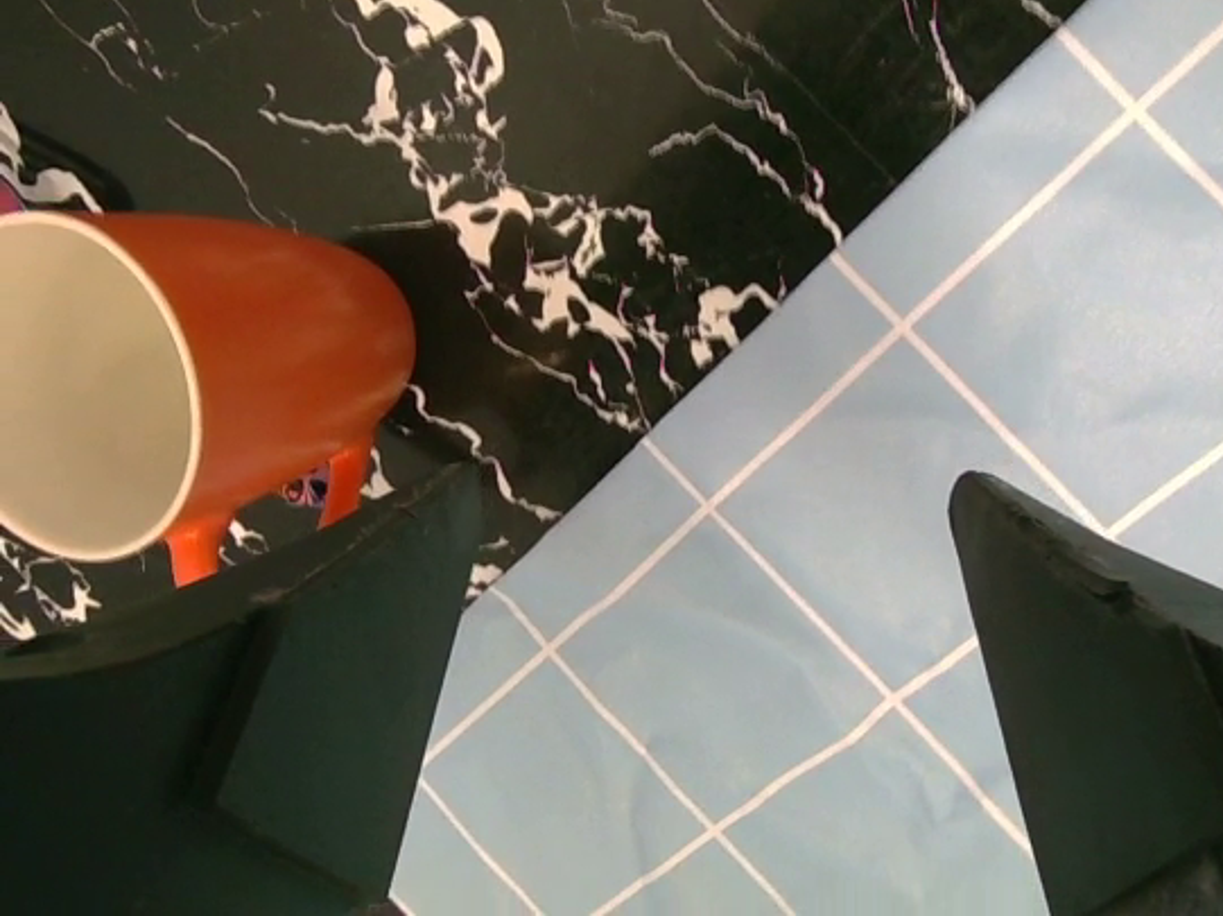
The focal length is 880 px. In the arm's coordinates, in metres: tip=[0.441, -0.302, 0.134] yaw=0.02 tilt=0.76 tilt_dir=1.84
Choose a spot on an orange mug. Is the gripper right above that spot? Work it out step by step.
Orange mug: at (193, 363)
Spot straight below the gripper: (810, 398)
Offset right in the picture ≈ -0.123 m
Offset up in the picture ≈ 0.016 m
Picture right, in the arm's axes = (cos(yaw), sin(yaw)) = (cos(0.02), sin(0.02)) = (1.000, 0.020)
Picture up, in the arm's axes = (-sin(yaw), cos(yaw)) = (-0.020, 1.000)
Move = offset right × picture right + offset up × picture up = -0.123 × (1.000, 0.020) + 0.016 × (-0.020, 1.000) = (-0.123, 0.014) m
New position = tip + move = (0.441, -0.302) + (-0.123, 0.014) = (0.318, -0.288) m
Distance to move = √((-0.123)² + 0.014²) = 0.124 m
Lined up (within 0.02 m)? 0.124 ≥ 0.02, so no
